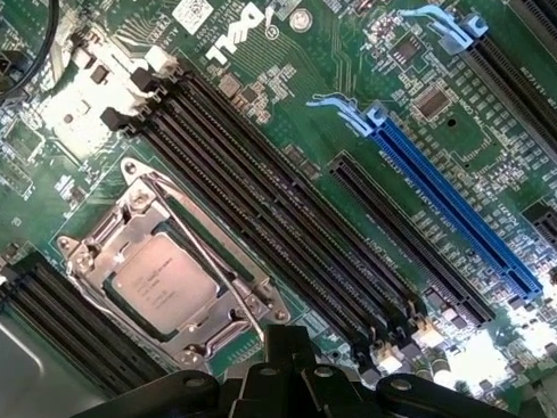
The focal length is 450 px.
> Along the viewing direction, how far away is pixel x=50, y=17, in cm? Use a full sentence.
From the lens, pixel x=50, y=17 is about 16.7 centimetres away.
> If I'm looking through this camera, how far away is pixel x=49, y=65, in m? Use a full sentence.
The camera is separated from pixel x=49, y=65 by 0.188 metres.
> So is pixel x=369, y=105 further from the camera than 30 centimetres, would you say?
No.
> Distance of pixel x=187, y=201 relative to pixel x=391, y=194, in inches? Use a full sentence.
As the crow flies, pixel x=391, y=194 to pixel x=187, y=201 is 3.4 inches.
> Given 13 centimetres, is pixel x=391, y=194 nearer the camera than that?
No.
